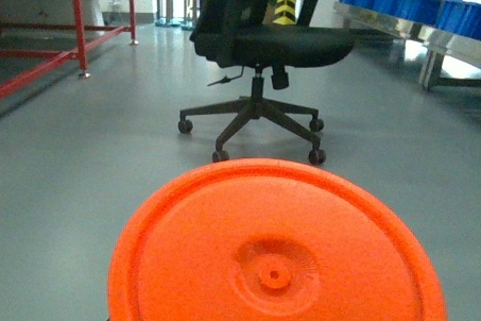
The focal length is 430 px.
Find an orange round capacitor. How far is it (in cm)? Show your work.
Location: (280, 305)
Opposite edges: (108, 311), (445, 311)
Size in pixels = 445 - 108 = 337 px
True size ≈ 5.0 cm
Distance = focal length * true size / size in pixels = 430 * 5.0 / 337 = 6.4 cm
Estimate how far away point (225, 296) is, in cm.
6.3
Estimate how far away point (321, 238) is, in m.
0.064
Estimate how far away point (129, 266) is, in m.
0.064
